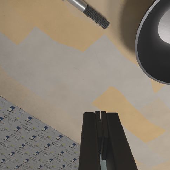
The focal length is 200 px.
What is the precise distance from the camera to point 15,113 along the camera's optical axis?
1633 mm

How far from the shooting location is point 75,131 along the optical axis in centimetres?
40.9

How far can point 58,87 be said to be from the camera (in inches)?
13.42

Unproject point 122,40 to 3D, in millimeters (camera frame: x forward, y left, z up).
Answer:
(292, -54, 65)

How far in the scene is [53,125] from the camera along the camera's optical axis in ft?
1.30

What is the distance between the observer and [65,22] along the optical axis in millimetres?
274

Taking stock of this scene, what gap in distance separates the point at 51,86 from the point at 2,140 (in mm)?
1731

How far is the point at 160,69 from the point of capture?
0.945 feet

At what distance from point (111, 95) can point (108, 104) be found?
0.067 ft

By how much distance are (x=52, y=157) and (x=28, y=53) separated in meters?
1.89

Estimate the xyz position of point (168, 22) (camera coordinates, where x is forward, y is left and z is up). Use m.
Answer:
(0.274, -0.113, 0.085)

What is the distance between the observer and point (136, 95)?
0.35 metres

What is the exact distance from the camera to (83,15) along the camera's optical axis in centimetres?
26.9

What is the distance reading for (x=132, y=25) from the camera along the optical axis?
10.98 inches

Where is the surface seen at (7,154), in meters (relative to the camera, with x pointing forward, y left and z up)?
(1.969, 0.765, -0.694)
